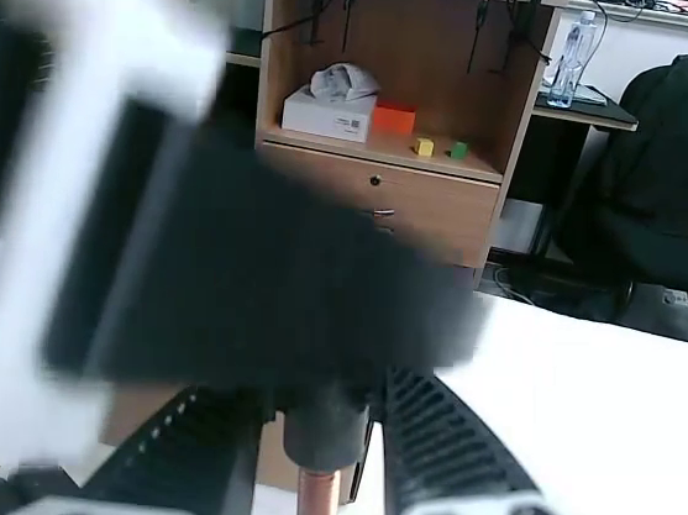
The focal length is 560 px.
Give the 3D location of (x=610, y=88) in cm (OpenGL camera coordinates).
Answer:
(92.9, 58.9, -195.6)

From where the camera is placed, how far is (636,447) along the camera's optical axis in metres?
0.303

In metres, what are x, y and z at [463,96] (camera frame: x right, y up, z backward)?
(0.318, 0.425, -1.486)

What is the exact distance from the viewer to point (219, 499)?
83mm

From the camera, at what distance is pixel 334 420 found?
12.4 centimetres

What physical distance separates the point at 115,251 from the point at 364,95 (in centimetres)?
143.0

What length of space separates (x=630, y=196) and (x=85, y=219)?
1.863m

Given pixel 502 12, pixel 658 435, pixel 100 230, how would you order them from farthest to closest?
pixel 502 12, pixel 658 435, pixel 100 230

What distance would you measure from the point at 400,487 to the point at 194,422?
0.128 ft

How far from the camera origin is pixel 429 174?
49.12 inches

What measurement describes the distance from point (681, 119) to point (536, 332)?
152.0cm

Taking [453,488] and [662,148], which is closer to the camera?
[453,488]

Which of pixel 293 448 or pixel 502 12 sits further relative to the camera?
pixel 502 12

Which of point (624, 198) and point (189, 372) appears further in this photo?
point (624, 198)

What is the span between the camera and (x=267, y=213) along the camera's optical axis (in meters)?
0.072

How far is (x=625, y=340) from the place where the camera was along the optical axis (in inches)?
15.90

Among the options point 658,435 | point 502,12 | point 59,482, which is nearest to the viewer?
point 59,482

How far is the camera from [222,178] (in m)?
0.068

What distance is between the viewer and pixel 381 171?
126.4cm

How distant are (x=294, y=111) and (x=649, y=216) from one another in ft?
3.632

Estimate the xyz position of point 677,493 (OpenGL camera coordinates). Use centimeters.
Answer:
(16.7, -11.8, -27.7)

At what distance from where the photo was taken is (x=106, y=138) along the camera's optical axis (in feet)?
0.204

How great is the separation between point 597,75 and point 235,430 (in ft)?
7.056
